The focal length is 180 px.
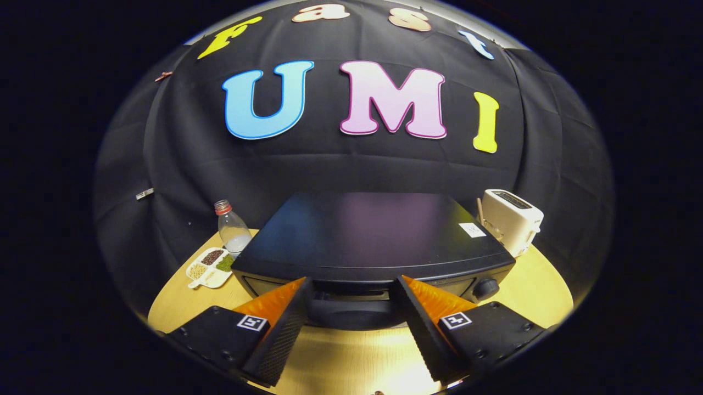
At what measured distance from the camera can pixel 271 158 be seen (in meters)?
0.529

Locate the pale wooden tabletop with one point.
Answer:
[351,356]

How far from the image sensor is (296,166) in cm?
55.0

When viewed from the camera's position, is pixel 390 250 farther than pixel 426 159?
No

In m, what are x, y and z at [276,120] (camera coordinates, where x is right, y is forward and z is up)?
(-0.258, 0.472, 0.295)

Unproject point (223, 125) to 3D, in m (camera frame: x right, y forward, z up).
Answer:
(-0.490, 0.451, 0.317)

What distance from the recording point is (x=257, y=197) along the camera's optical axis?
584mm

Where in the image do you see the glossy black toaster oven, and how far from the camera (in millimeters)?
[373,236], 198 millimeters

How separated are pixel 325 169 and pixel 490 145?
69.6 cm

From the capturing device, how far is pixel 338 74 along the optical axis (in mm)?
422

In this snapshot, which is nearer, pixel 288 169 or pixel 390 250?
pixel 390 250

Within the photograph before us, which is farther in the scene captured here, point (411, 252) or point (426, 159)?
point (426, 159)

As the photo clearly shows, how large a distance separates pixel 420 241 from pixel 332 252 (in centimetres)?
9.8

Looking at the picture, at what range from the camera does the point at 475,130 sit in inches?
20.83

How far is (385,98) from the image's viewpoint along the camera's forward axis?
1.530 ft

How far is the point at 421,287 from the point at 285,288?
10.2 cm

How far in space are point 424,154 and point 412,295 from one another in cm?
56.5

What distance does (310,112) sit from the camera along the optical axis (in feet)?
1.562

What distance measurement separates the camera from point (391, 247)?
0.588 feet
